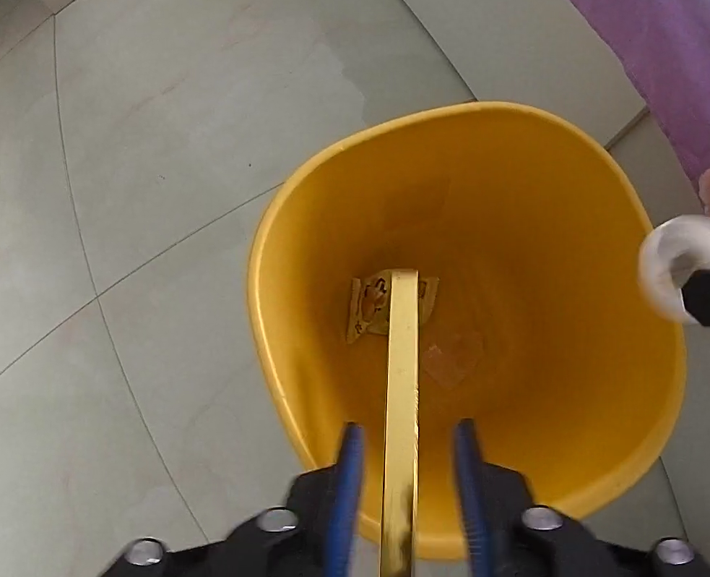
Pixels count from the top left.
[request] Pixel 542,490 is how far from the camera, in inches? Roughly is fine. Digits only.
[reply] 8
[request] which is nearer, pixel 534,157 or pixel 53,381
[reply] pixel 534,157
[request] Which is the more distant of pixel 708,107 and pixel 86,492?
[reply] pixel 86,492
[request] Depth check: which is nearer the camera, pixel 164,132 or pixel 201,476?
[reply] pixel 201,476
